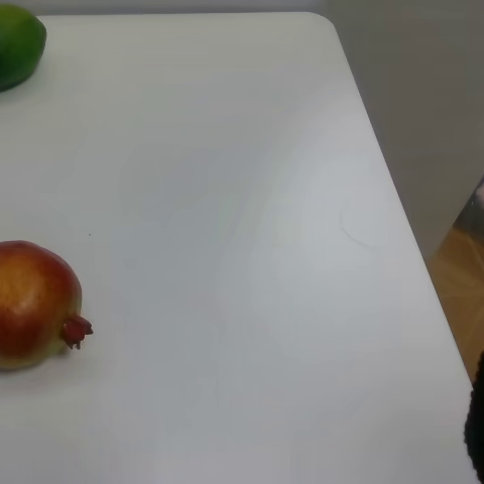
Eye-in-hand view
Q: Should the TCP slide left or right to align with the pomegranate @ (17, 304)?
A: left
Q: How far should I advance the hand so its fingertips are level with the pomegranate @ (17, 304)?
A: 201 millimeters
